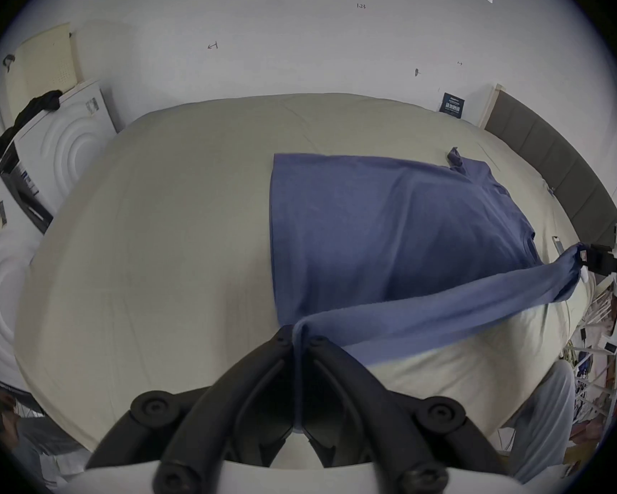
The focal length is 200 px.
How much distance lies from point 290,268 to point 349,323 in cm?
12.9

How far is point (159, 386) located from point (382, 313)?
0.25 meters

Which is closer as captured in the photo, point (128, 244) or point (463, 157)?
point (128, 244)

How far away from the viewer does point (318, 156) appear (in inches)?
14.98

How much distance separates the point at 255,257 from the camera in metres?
0.26

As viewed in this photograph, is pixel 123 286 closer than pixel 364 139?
Yes

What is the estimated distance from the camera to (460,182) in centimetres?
37.5

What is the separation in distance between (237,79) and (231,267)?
93.0 centimetres

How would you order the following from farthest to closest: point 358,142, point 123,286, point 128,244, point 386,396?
1. point 358,142
2. point 128,244
3. point 123,286
4. point 386,396

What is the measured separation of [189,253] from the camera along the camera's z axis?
254 millimetres

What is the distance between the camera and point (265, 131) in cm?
45.3

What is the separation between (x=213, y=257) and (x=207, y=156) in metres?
0.27

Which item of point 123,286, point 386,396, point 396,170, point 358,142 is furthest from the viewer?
point 358,142

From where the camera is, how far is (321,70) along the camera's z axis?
0.69m

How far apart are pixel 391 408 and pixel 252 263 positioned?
0.750ft

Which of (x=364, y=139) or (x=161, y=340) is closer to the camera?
(x=161, y=340)

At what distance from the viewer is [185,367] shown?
0.17 metres

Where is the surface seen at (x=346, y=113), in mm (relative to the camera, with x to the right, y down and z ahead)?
(126, -434, 562)

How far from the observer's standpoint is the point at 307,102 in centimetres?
62.1

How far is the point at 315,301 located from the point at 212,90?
103.6cm

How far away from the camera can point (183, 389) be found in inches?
6.31

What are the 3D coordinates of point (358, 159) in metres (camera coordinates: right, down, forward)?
(0.102, -0.177, 0.379)

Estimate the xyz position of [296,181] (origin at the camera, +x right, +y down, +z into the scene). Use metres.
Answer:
(-0.020, -0.114, 0.340)
